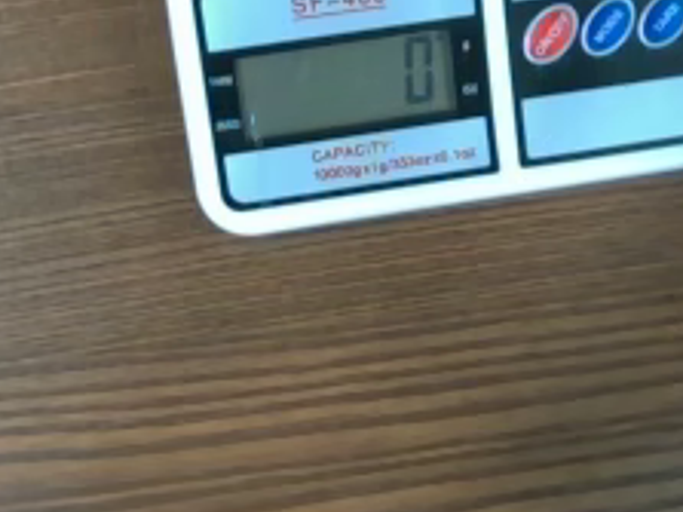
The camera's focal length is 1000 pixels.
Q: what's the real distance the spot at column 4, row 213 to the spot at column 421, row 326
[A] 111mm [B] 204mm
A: [A] 111mm
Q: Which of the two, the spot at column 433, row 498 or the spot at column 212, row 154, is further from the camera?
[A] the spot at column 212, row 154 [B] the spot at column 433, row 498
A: [B] the spot at column 433, row 498
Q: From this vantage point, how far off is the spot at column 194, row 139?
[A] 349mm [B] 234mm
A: [B] 234mm
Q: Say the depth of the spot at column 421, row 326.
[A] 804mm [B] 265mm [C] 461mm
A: [B] 265mm
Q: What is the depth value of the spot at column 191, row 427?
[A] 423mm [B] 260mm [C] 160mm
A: [B] 260mm
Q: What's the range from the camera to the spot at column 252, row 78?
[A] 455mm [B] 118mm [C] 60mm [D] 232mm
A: [D] 232mm
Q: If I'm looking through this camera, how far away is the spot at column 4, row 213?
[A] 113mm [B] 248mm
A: [B] 248mm
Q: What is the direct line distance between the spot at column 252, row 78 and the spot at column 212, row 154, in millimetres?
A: 20mm
